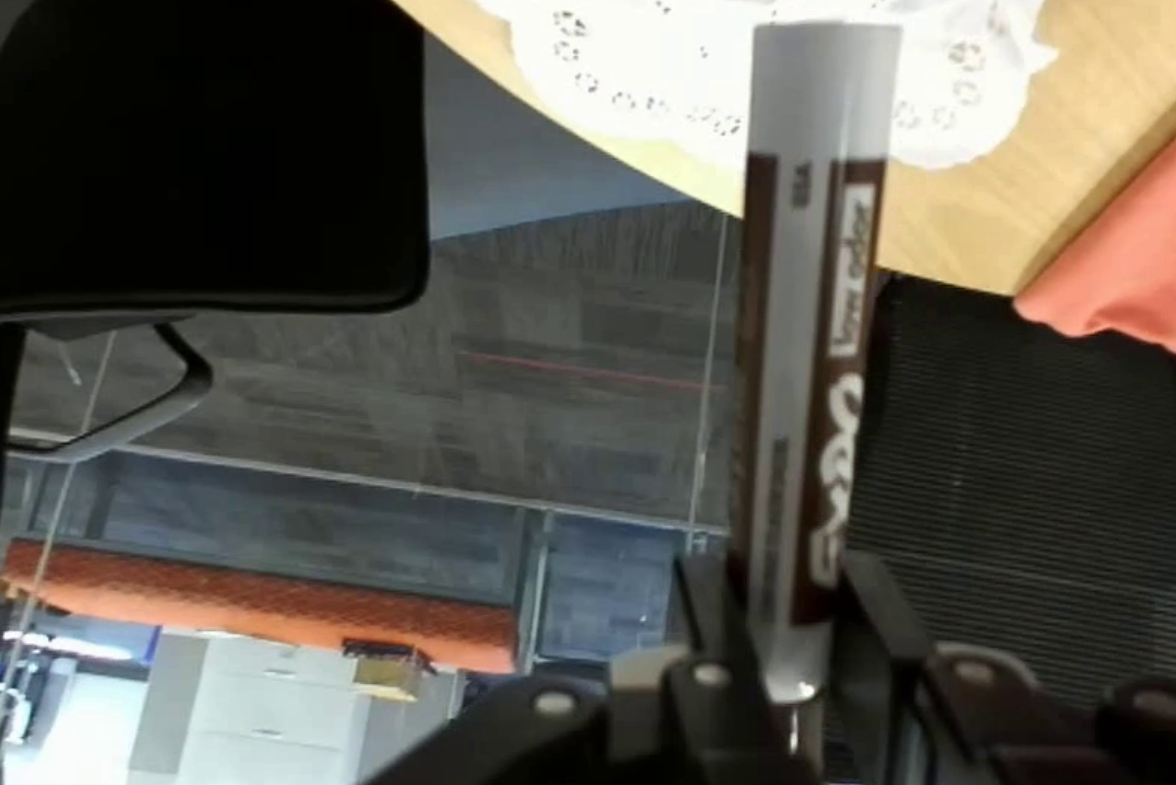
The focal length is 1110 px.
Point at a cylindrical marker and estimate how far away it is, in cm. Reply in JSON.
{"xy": [822, 62], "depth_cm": 13.2}
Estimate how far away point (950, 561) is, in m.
0.980
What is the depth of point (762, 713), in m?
0.120
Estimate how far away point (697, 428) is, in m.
3.092
